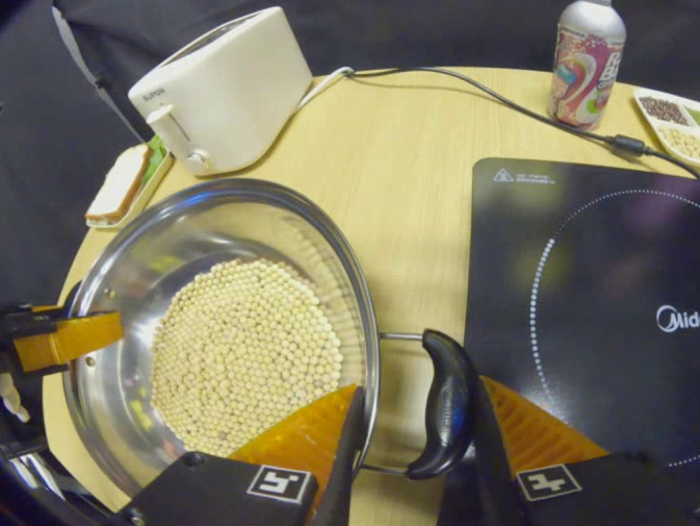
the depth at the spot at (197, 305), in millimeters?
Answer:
It's roughly 255mm from the lens.
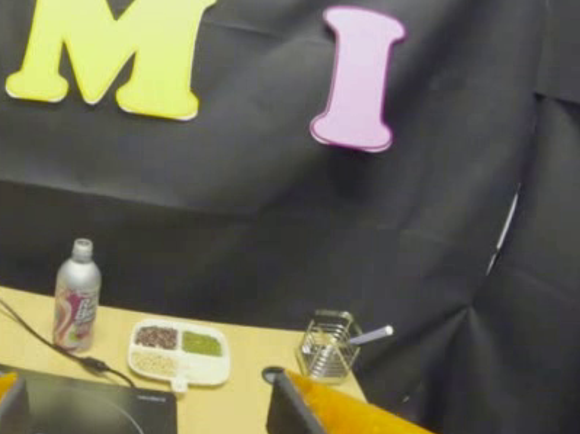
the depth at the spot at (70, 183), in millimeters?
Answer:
It's roughly 809mm from the lens.
